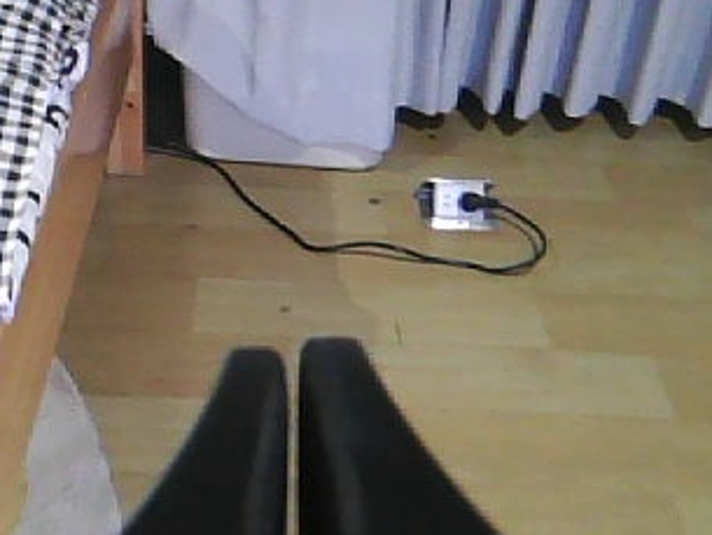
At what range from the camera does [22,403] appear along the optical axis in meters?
1.029

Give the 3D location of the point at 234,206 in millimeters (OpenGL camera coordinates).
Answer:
(-191, 94, -1821)

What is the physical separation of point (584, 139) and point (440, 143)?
10.64 inches

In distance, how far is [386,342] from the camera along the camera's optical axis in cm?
159.6

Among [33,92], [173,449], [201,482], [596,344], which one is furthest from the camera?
[596,344]

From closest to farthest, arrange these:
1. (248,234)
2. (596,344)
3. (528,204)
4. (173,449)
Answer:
(173,449)
(596,344)
(248,234)
(528,204)

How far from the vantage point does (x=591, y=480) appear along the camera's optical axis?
4.706ft

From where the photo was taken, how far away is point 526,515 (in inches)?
54.29

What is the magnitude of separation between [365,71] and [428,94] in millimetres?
230

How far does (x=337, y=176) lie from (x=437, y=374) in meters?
0.490

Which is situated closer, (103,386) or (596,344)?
(103,386)

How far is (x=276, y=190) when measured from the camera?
187.2 cm

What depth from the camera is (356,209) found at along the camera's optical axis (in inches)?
72.77

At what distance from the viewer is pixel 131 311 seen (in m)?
1.591

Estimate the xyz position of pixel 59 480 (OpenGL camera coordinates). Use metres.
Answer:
(-0.335, -0.239, -1.329)

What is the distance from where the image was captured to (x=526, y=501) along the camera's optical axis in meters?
1.396

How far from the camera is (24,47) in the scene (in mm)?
993

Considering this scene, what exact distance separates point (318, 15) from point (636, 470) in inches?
31.61

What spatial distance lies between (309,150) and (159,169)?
0.249m

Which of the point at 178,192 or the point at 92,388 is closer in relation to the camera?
the point at 92,388

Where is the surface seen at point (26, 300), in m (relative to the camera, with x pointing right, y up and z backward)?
(-0.288, -0.029, -1.010)

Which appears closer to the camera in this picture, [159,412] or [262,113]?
[159,412]

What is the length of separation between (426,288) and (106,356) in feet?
1.556
